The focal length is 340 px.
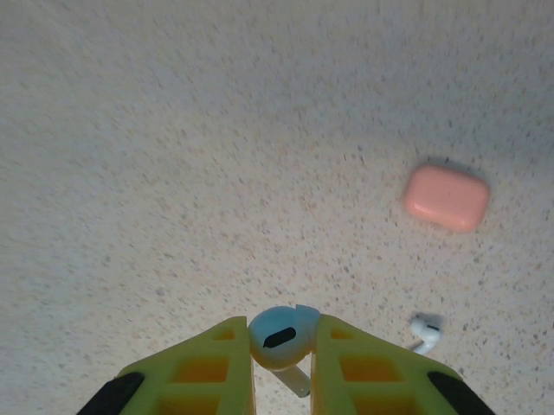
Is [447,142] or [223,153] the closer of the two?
[447,142]

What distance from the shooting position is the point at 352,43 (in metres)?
0.32

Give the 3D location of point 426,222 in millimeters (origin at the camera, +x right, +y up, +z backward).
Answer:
(121, -10, -276)

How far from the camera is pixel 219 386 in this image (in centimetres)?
5.9

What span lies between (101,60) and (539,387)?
19.62 inches

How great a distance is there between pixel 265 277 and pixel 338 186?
0.10m

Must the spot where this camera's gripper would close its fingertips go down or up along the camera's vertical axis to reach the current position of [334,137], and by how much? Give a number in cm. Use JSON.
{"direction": "up", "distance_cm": 10.0}

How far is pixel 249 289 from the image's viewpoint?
292 mm

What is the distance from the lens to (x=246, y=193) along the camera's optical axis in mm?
309

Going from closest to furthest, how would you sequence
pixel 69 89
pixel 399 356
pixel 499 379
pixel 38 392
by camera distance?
pixel 399 356 < pixel 499 379 < pixel 38 392 < pixel 69 89

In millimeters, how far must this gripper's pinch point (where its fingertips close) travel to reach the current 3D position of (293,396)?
209

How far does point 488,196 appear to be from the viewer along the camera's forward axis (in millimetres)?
255

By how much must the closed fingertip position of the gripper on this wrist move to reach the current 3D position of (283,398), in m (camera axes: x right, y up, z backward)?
(0.003, -0.115, -0.176)

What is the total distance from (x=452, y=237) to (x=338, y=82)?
0.17m

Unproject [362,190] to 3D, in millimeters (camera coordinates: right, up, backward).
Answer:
(72, 17, -291)

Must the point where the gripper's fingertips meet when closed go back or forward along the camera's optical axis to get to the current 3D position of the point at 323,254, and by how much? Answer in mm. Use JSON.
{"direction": "forward", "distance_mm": 193}

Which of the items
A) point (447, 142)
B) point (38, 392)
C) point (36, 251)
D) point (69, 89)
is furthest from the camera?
point (69, 89)

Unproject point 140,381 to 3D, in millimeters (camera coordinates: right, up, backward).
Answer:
(-25, -31, -60)

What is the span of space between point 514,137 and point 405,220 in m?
0.11

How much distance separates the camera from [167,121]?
1.113 ft

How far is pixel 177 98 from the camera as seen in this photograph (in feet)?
1.12

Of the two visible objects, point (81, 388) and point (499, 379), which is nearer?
point (499, 379)

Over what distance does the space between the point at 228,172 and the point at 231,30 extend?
0.502ft

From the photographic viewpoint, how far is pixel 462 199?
25.4 cm

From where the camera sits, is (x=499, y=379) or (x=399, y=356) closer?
(x=399, y=356)

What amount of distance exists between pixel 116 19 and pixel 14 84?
14.1 centimetres

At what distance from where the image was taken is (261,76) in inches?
12.98
